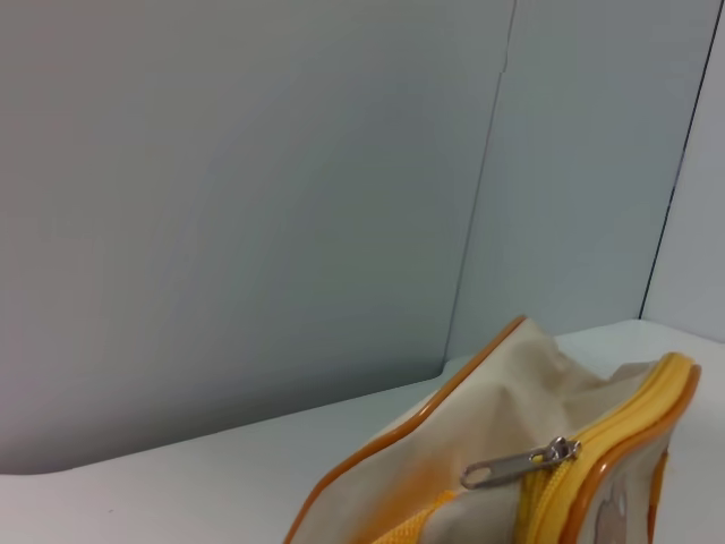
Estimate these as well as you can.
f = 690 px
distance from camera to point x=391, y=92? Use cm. The depth is 49.5 centimetres.
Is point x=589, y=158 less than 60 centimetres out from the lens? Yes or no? no
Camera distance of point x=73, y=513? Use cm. Around 35.8 centimetres.
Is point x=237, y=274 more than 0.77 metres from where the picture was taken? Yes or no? no
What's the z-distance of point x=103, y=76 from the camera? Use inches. About 14.1 inches.
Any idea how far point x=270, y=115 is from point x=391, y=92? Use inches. ~4.1 inches
